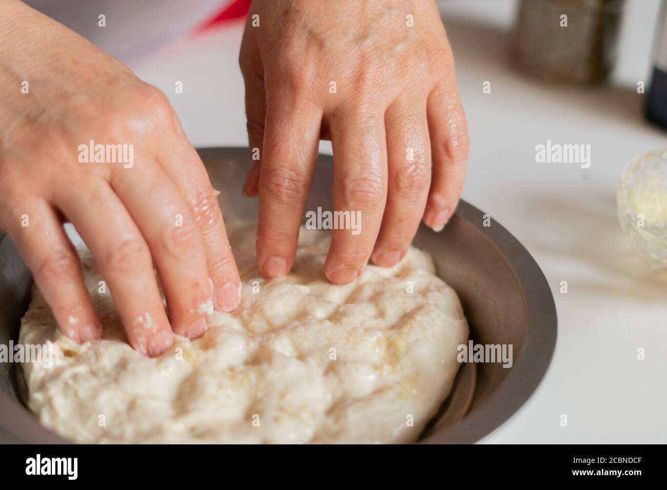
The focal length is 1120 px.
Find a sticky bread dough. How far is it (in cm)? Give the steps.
Pixel: (262, 360)
Opposite edges: (29, 387), (466, 337)
Size in the image = sqrt((466 - 29)^2 + (387 - 337)^2) = 440 px
Real size ≈ 20.5 cm
Distance = focal length * real size / size in the image = 1120 * 20.5 / 440 = 52.2 cm
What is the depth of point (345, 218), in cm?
55.9
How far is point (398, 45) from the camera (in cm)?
58.5
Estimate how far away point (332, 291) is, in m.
0.576
